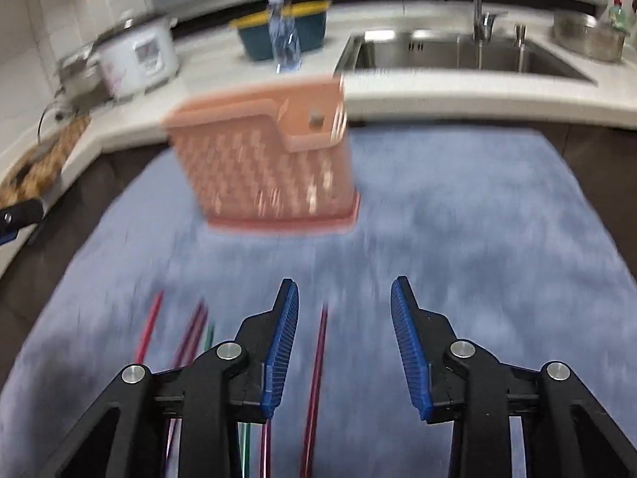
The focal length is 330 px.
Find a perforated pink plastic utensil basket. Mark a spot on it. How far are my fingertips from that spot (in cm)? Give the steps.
Where the fingertips would meet: at (346, 298), depth ≈ 12.9 cm
Perforated pink plastic utensil basket: at (268, 165), depth ≈ 29.9 cm
Ahead = object depth - fingertip depth = 29.9 - 12.9 = 17.0 cm
Right of the fingertips ≈ -7.2 cm
Down from the fingertips ≈ -7.6 cm
Straight-line distance = √(ahead² + right² + down²) = √(17.0² + (-7.2)² + (-7.6)²) = 20.0 cm
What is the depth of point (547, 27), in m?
0.803
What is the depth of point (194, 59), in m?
1.010
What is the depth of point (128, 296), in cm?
29.5
